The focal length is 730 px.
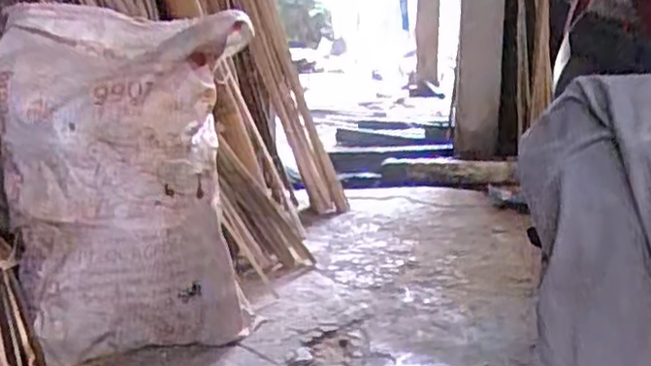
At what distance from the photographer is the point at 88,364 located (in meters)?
1.391

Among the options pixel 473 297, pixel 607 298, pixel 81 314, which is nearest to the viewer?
pixel 607 298

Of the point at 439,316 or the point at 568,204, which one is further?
the point at 439,316

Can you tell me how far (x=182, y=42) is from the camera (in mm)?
1314

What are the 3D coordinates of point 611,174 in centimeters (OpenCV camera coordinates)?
(23.1, -0.7, 58.3)

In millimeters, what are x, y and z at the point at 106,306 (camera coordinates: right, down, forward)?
(-405, 228, 1348)

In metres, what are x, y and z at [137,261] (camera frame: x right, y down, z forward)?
(-0.337, 0.141, 1.306)

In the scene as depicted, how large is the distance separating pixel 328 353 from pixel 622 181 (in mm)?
1008

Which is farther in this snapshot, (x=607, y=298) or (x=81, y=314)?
(x=81, y=314)

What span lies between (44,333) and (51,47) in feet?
1.735

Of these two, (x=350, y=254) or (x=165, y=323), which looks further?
(x=350, y=254)

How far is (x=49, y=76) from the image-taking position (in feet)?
4.156

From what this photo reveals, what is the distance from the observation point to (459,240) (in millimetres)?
2283

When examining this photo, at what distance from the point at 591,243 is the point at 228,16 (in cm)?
97.4

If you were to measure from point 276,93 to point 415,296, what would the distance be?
1161 mm

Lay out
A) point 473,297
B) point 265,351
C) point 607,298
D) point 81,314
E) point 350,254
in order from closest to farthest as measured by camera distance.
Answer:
point 607,298 → point 81,314 → point 265,351 → point 473,297 → point 350,254

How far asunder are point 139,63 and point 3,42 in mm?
250

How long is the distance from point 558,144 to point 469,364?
88.2cm

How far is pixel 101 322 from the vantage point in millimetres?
1360

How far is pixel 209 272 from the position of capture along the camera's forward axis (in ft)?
4.663

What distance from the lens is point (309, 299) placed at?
1796 mm

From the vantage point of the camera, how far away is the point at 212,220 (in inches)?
56.18

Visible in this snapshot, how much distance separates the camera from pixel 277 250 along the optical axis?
213.6cm
